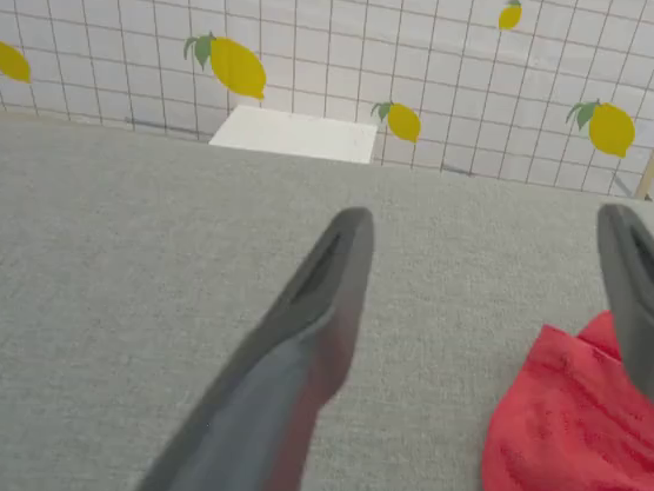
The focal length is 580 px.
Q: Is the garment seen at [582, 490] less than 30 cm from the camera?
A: Yes.
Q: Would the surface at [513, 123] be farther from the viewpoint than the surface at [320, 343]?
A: Yes.
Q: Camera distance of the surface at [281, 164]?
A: 40.5 cm.
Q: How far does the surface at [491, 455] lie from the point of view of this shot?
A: 21.1 cm.
